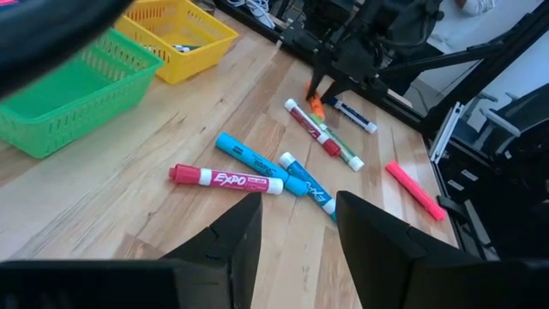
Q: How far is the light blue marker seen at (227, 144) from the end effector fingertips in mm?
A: 225 mm
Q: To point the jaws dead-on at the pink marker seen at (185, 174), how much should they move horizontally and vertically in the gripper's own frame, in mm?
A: 98 mm to the left, 52 mm down
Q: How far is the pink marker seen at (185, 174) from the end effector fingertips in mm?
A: 185 mm
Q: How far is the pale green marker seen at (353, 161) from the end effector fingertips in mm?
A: 338 mm
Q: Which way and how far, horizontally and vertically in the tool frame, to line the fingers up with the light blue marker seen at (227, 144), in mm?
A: 67 mm to the left, 41 mm down
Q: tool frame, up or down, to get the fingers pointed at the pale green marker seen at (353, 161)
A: down
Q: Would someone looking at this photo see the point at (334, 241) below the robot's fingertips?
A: yes
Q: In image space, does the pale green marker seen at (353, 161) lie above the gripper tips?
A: yes
